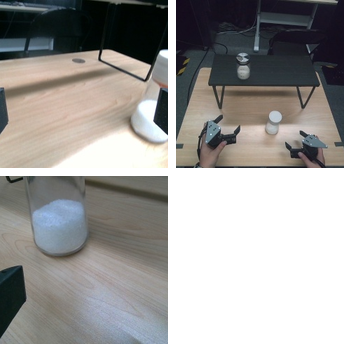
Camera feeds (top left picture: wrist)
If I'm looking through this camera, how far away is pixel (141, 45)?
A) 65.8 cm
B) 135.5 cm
B) 135.5 cm
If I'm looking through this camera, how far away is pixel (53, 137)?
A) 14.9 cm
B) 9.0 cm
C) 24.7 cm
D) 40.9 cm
C) 24.7 cm
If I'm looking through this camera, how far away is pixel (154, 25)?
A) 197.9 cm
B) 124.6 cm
B) 124.6 cm
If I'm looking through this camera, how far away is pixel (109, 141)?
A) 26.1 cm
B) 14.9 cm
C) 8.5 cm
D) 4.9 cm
A) 26.1 cm
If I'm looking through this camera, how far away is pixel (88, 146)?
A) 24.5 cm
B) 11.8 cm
A) 24.5 cm
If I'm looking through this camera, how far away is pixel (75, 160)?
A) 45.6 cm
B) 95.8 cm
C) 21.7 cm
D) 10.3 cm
C) 21.7 cm
